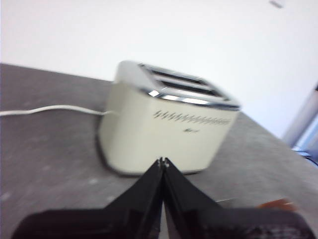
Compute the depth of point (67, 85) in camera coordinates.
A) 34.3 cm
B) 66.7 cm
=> B) 66.7 cm
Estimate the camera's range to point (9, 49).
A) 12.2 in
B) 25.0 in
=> B) 25.0 in
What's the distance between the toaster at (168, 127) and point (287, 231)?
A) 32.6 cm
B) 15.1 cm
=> A) 32.6 cm
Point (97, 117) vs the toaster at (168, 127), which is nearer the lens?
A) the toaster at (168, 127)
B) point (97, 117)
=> A) the toaster at (168, 127)
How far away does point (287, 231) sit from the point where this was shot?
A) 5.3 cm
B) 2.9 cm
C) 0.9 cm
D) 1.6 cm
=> A) 5.3 cm
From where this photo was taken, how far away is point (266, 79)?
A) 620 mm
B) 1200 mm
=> B) 1200 mm
